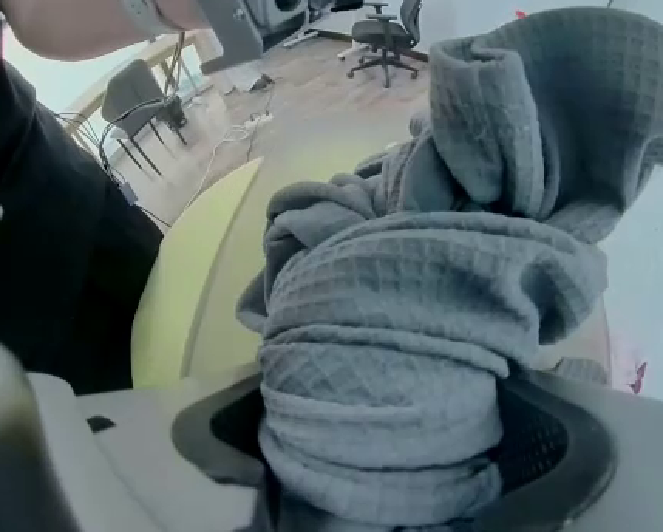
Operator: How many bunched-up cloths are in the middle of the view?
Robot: Just one
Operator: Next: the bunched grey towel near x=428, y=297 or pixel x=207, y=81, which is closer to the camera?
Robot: bunched grey towel near x=428, y=297
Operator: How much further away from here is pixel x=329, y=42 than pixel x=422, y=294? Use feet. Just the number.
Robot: 7.5
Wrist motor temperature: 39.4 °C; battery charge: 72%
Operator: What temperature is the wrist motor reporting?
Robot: The wrist motor is reporting 39.4 °C.
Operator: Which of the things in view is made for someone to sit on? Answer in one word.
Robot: Chair
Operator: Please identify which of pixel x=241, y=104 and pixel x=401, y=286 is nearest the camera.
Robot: pixel x=401, y=286
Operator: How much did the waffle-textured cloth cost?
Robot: I can't tell the cloth's price from a photo.
